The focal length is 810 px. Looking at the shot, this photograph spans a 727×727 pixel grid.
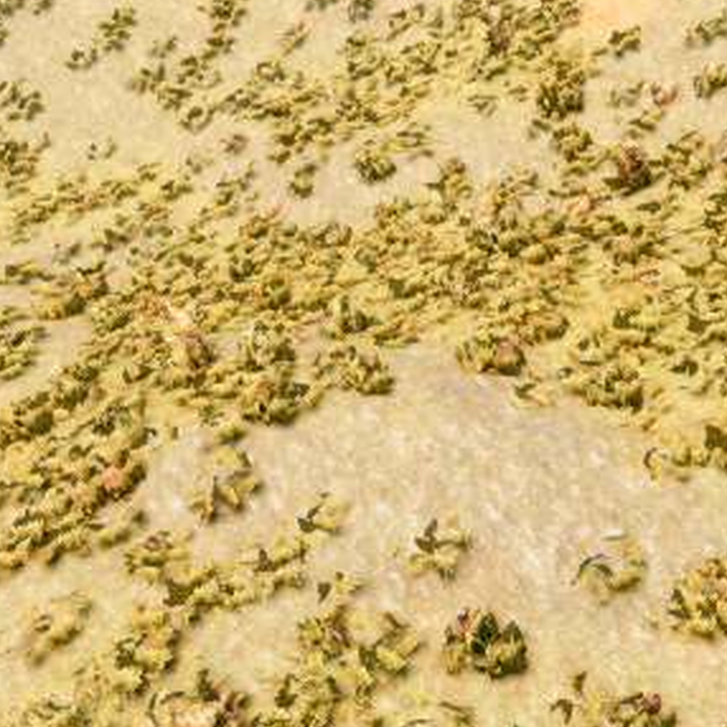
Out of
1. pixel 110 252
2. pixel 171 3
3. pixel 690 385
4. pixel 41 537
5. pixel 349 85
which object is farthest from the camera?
pixel 171 3

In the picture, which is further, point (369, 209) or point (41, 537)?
point (369, 209)

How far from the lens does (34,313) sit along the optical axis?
12890mm

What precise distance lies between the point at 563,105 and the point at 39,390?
29.0ft

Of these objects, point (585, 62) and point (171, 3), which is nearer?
point (585, 62)

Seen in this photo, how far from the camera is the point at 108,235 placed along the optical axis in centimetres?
1424

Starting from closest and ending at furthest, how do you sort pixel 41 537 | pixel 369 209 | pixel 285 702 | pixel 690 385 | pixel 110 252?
pixel 285 702 < pixel 41 537 < pixel 690 385 < pixel 369 209 < pixel 110 252

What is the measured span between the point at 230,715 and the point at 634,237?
7599 mm

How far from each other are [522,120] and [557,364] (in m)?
6.11

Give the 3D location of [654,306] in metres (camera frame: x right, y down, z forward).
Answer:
(3.40, -0.61, 9.43)

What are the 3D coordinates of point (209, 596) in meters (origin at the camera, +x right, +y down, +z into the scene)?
(-1.30, 2.01, 6.82)

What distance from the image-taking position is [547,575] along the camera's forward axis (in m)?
6.86

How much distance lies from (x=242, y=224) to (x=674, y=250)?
6.73 metres

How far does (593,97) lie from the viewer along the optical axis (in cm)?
1356

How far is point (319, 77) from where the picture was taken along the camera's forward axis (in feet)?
52.6

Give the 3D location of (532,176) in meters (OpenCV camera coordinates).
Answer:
(2.59, -2.70, 12.63)

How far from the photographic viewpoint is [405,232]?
12.2 metres

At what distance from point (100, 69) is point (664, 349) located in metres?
12.7

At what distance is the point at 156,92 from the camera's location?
1639 cm

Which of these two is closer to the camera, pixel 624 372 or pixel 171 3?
pixel 624 372

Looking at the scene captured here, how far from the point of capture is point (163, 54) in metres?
16.9

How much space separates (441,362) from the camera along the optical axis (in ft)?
30.2

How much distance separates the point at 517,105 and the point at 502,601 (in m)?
9.67
